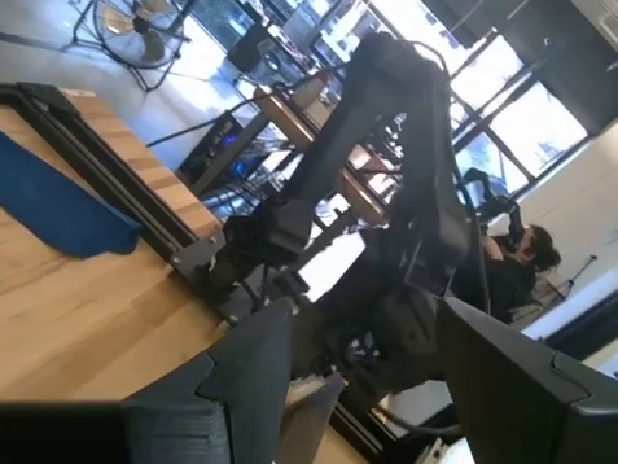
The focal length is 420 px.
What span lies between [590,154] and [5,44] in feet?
14.34

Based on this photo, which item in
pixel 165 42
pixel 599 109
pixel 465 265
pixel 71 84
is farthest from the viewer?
pixel 599 109

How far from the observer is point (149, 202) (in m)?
0.63

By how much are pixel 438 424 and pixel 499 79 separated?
152.29 inches

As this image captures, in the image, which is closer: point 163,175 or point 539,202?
point 163,175

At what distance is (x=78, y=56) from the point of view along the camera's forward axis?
2657 millimetres

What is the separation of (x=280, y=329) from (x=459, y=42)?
425.0 cm

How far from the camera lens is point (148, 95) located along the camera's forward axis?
2.96 m

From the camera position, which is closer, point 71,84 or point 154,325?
point 154,325

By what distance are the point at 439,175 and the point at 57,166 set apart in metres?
0.49

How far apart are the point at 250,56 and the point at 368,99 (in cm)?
379.1

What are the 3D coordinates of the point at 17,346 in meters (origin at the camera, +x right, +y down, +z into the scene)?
(-0.251, 0.099, 0.374)

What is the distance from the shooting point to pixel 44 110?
59.9cm

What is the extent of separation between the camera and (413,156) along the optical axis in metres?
0.42

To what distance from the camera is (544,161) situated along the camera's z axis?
380.2cm

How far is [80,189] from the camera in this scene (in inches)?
21.61

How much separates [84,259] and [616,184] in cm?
443.8

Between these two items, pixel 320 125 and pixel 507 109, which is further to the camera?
pixel 507 109

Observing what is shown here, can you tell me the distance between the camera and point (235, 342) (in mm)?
78

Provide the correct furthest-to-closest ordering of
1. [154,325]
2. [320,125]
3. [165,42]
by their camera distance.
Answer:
[165,42] → [320,125] → [154,325]

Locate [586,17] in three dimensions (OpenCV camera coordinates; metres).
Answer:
(2.409, -1.865, 3.487)

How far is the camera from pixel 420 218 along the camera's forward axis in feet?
1.23

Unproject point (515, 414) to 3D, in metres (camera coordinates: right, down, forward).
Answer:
(0.035, 0.031, 0.068)
